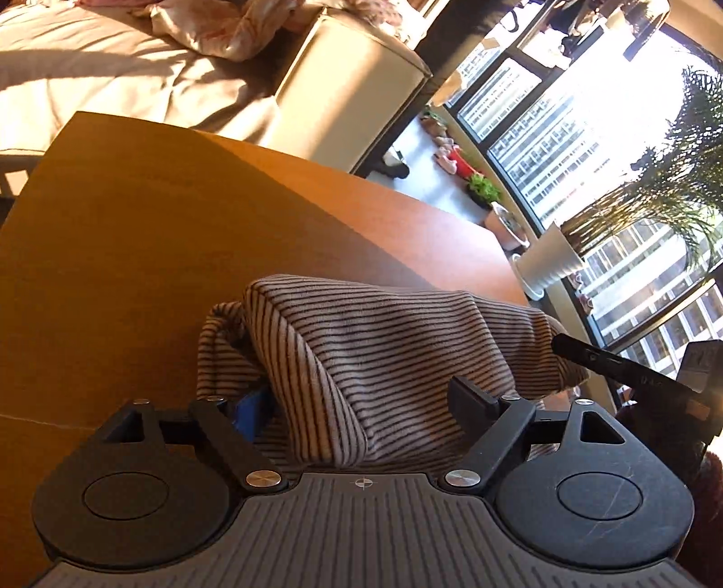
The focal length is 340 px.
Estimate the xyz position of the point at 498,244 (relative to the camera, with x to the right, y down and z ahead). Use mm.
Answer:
(220, -87, 513)

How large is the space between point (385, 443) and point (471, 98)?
139.99 inches

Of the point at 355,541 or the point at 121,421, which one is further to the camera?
the point at 121,421

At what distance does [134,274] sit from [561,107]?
9.615 ft

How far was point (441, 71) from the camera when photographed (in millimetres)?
1011

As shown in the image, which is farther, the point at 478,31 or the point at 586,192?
the point at 586,192

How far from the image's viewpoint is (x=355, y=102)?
0.56 meters

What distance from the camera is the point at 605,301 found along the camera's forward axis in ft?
5.76

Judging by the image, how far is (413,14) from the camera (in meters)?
0.50

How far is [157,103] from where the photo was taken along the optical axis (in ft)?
1.43

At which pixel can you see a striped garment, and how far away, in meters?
(384, 358), 0.152 meters

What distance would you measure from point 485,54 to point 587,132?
153.8 centimetres

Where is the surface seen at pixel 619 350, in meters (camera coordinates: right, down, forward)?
(1.588, 0.317, 1.624)

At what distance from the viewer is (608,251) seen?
1.74m

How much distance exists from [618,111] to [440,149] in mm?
1469

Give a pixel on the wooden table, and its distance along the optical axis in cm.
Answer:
[181, 253], 19.7 cm

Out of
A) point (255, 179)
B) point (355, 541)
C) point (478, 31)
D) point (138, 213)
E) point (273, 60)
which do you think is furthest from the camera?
point (478, 31)

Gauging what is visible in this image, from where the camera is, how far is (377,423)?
13.5 cm

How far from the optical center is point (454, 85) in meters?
1.33
